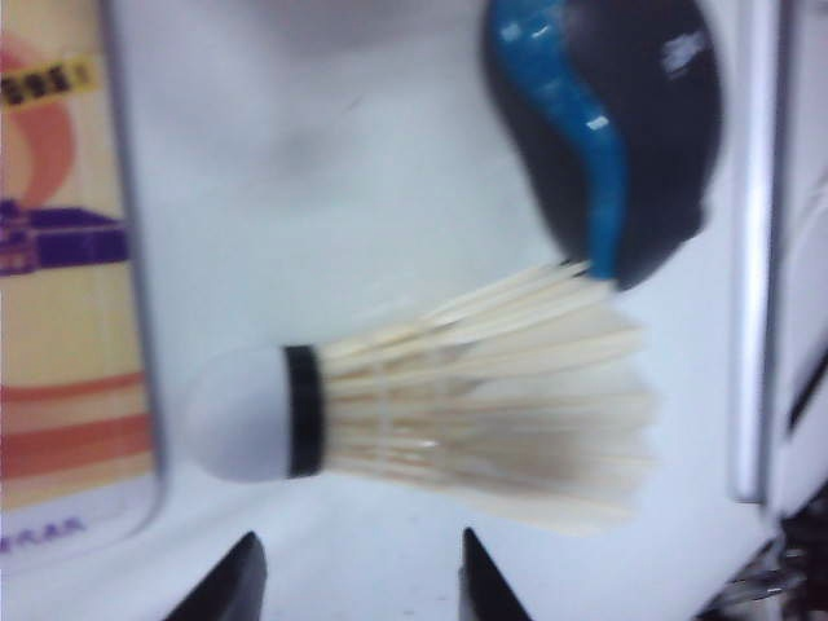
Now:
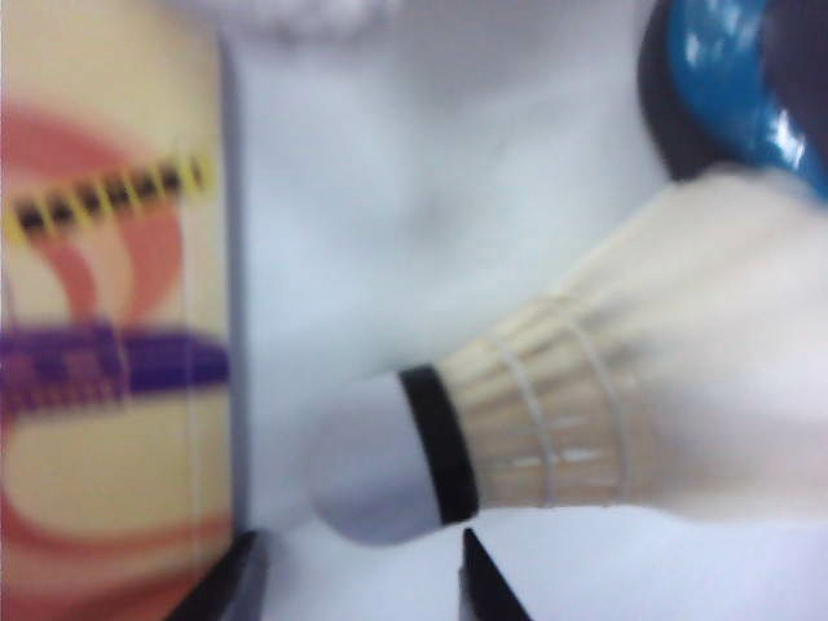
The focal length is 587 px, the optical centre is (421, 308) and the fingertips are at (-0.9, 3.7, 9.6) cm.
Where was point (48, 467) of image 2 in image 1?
out of view
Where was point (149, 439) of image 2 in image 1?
[56, 308]
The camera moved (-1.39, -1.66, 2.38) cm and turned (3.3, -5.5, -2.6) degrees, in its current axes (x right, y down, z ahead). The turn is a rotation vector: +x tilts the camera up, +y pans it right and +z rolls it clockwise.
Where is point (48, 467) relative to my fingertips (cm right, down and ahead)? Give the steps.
Same point in image 1: out of view, so can't triangulate
Depth by eye ≈ 8.3 cm
Right of the camera = (x - centre x) × depth / focal length = (48 - 421) × 8.3 / 587 = -5.3 cm
Down from the camera = (y - centre y) × depth / focal length = (467 - 308) × 8.3 / 587 = 2.2 cm
From the fingertips = (right, down, depth) - fingertips = (-5.3, 2.2, 8.3) - (-0.9, 3.7, 9.6) = (-4.4, -1.5, -1.3) cm
If I closed now, would that point be between the fingertips? no
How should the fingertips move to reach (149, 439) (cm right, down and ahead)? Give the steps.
Same point in image 1: (56, 308)
Lens distortion: small
Corrected for the turn = (56, 308) rotated by (-3.3, 5.5, 2.6) degrees = (129, 326)
Parallax in y = 326 - 439 = -113 px
Pixels from centre = 326 - 308 = 18 px
Depth = (focal length × move down - pixels from centre × move ahead) / parallax = (587 × (-1.66) - 18 × 2.38) / (-113) = (-974.42 - 42.84) / (-113) = -1017.26 / (-113) = 9.0 cm
Right of the camera = (x - centre x) × depth / focal length = (149 - 421) × 9.0 / 587 = -4.2 cm
Down from the camera = (y - centre y) × depth / focal length = (439 - 308) × 9.0 / 587 = 2.0 cm
From the fingertips = (right, down, depth) - fingertips = (-4.2, 2.0, 9.0) - (-0.9, 3.7, 9.6) = (-3.3, -1.7, -0.6) cm
If I closed now, would that point be between the fingertips? maybe
